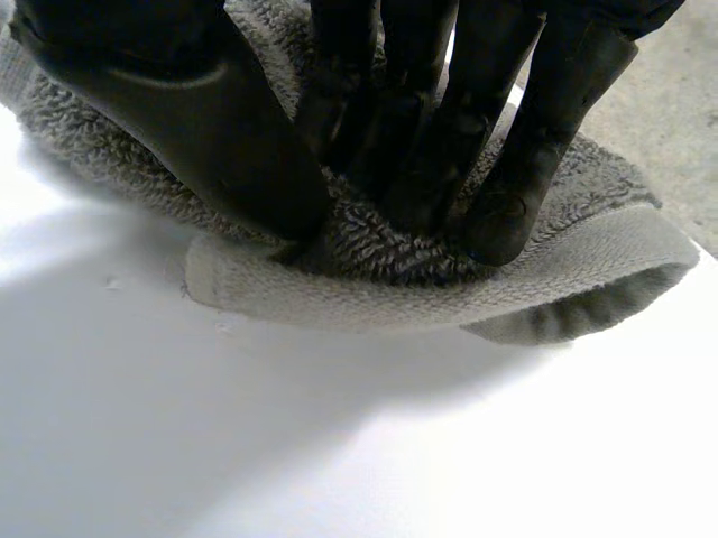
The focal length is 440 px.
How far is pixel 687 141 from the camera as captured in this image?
0.52 m

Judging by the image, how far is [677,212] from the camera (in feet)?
1.78

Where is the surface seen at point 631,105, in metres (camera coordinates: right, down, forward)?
(0.335, -0.193, 0.531)

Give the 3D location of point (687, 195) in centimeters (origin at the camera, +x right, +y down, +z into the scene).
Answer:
(40.4, -8.5, 53.2)

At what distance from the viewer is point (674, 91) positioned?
505 millimetres

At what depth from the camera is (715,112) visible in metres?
0.49

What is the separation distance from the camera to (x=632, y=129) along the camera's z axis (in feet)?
1.77

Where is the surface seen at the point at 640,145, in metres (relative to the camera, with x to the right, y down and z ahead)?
(0.351, -0.148, 0.539)

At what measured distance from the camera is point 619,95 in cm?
53.3

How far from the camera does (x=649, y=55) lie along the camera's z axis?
0.51 m

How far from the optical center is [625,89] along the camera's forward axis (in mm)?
529

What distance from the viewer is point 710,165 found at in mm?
511
